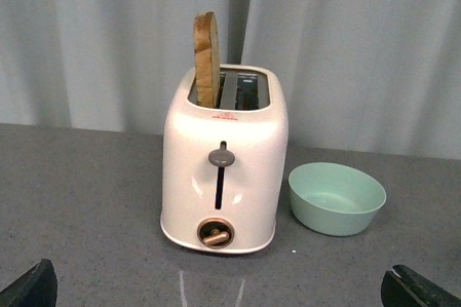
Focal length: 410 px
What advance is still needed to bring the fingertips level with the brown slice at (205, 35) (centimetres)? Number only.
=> 35.7
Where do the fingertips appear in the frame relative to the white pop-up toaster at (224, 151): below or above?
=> Below
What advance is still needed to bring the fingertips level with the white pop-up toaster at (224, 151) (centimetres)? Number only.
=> 25.7
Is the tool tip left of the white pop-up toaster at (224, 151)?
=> Yep
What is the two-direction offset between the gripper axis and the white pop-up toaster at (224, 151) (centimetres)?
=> right: 3.2 / down: 8.3
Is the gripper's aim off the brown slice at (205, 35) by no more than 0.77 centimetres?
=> Nope
